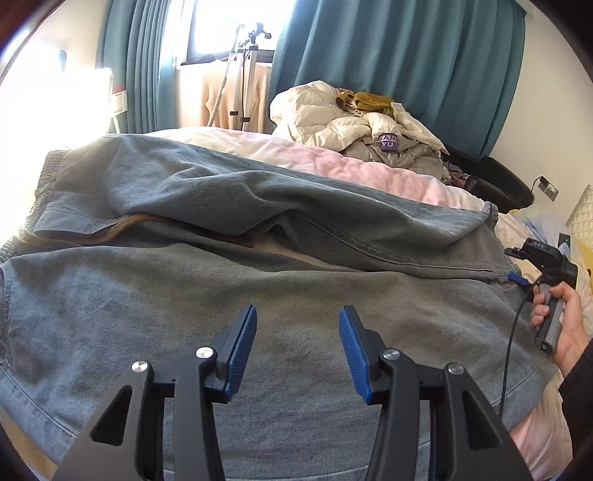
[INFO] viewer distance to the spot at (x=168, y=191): 0.19 meters.
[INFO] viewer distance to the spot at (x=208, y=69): 0.88 meters.
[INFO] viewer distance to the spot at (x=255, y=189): 0.20 meters.
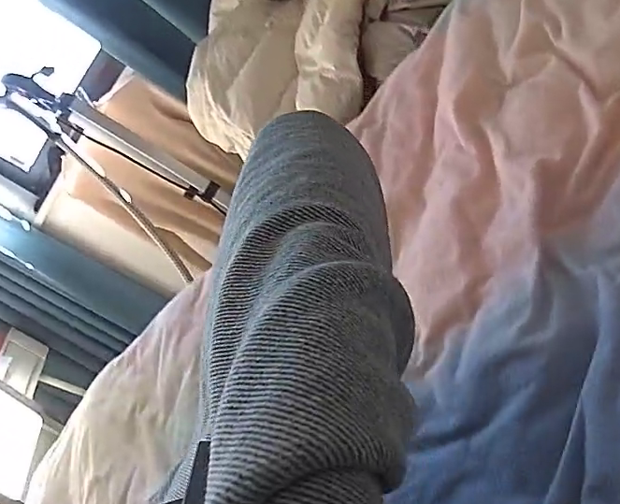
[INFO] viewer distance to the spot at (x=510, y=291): 0.27 meters.
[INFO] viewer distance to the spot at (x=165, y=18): 1.27 meters.
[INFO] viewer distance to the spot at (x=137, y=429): 0.51 meters.
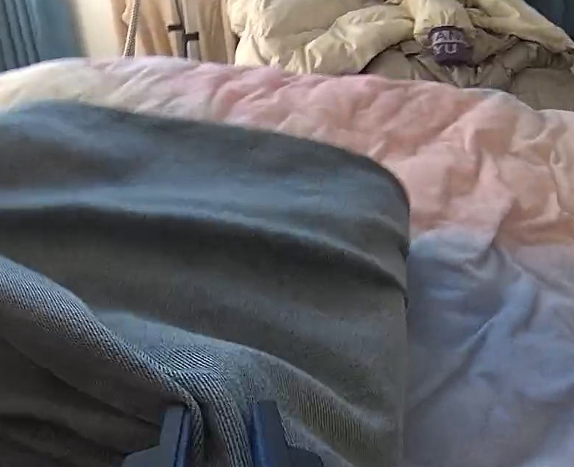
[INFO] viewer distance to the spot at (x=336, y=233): 0.21 meters.
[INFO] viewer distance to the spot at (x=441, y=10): 0.82 meters.
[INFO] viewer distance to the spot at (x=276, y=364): 0.14 meters.
